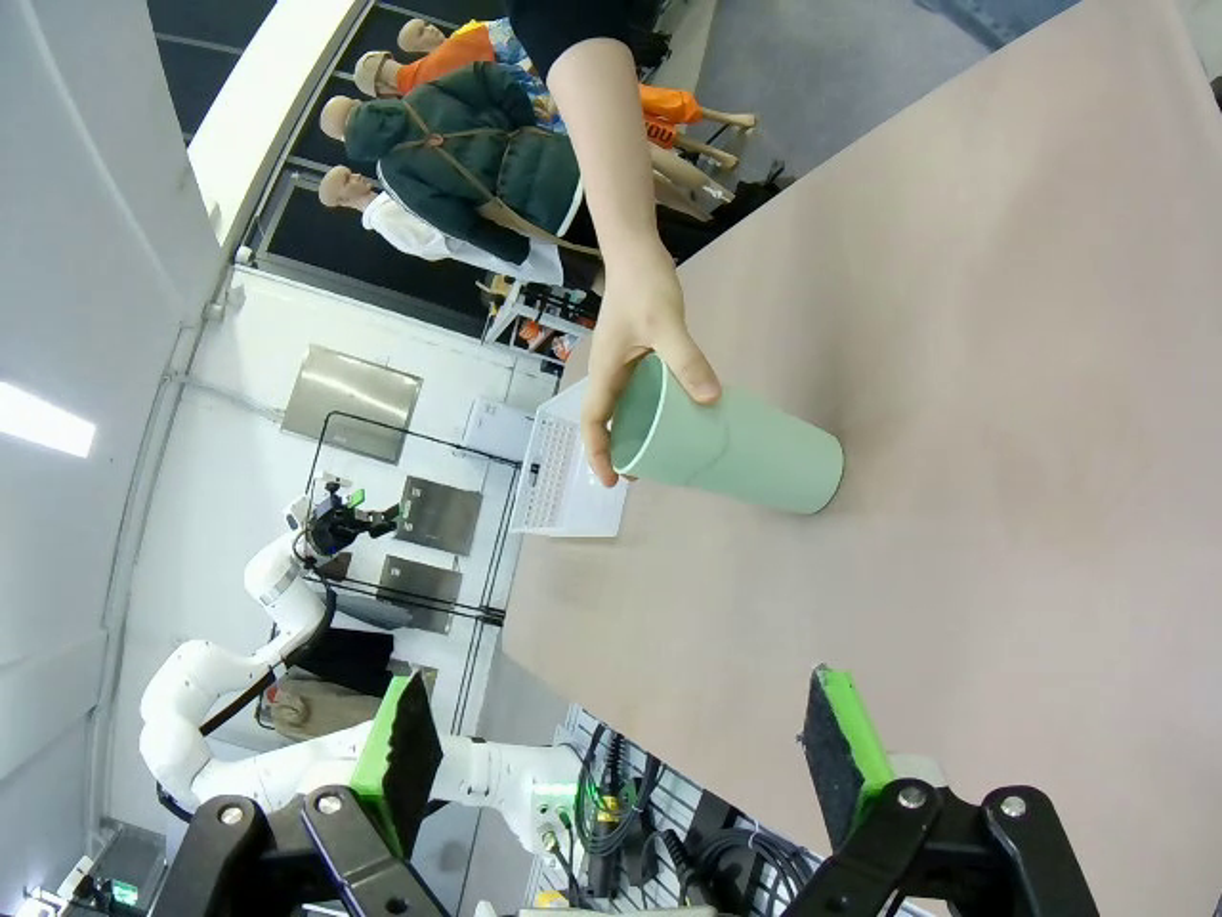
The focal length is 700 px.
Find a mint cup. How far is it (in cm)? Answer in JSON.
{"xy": [736, 447], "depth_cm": 45.6}
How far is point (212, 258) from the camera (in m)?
3.377
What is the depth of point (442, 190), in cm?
193.1
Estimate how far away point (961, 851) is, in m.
0.082
